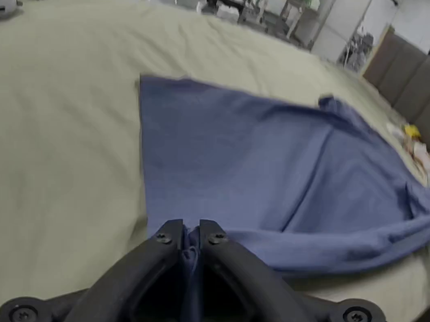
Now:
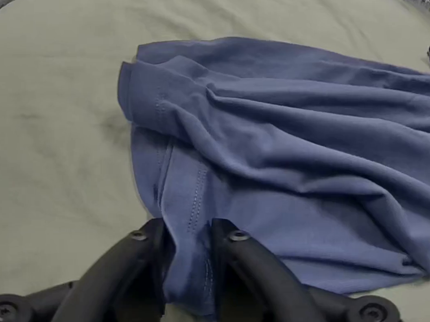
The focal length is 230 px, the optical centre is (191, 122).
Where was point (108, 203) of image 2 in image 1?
[125, 154]
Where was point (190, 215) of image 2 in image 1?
[163, 159]
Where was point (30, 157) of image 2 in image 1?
[77, 131]
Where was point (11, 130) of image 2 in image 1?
[58, 115]
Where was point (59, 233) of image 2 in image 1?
[100, 165]
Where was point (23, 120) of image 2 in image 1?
[66, 111]
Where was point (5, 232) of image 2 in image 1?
[65, 165]
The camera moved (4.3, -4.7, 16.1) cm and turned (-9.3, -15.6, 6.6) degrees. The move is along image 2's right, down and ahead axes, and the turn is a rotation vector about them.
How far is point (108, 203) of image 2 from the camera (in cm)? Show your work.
Same point in image 1: (125, 154)
Lens distortion: too large to triangulate
Depth ≈ 11.6 cm
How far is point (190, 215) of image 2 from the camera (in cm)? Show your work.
Same point in image 1: (163, 159)
Lens distortion: too large to triangulate
Depth ≈ 10.6 cm
